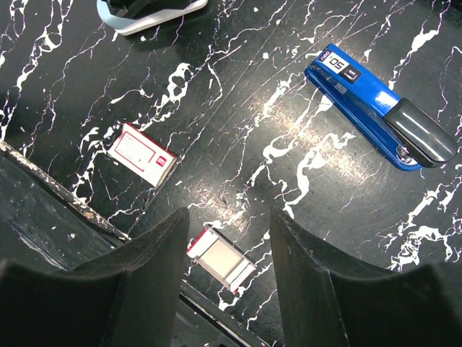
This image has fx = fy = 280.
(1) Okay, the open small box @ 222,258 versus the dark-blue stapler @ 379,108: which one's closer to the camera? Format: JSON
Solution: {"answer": "dark-blue stapler"}
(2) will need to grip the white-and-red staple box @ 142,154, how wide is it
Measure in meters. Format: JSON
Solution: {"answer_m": 0.04}
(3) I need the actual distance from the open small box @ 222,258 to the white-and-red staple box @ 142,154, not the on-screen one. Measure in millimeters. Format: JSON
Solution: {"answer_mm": 145}
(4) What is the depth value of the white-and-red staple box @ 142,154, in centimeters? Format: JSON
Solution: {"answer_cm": 31}
